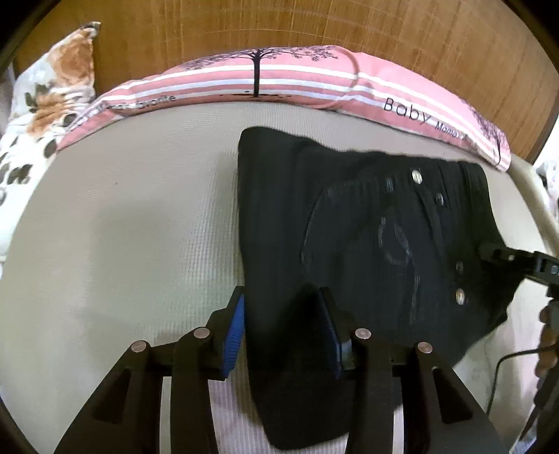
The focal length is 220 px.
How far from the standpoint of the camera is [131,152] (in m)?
0.208

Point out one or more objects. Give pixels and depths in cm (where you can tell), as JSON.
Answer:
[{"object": "headboard", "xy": [314, 24]}, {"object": "black folded denim pants", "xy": [367, 244], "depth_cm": 13.7}, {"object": "pink striped pillow", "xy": [279, 77], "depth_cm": 23.4}, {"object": "beige mattress cover", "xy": [132, 223], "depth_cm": 16.2}]

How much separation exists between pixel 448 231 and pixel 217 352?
188mm

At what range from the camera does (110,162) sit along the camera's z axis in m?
0.199

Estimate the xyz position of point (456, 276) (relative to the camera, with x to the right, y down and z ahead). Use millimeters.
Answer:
(143, 32, 130)

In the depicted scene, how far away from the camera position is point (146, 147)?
21.2 cm

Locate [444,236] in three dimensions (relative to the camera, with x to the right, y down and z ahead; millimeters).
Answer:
(136, 0, 142)

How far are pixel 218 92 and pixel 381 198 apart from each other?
0.849ft

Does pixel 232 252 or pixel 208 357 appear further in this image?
pixel 232 252

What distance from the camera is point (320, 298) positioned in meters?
0.106

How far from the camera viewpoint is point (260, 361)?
0.102 metres

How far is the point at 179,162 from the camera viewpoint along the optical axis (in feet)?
0.660

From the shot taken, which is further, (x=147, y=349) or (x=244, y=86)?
(x=244, y=86)

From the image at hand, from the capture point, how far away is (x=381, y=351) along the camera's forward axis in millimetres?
64

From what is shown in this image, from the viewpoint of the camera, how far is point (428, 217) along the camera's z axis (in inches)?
5.76

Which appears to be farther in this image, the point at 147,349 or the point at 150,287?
the point at 150,287

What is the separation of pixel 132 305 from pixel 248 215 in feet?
0.369

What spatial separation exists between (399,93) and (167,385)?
16.99 inches
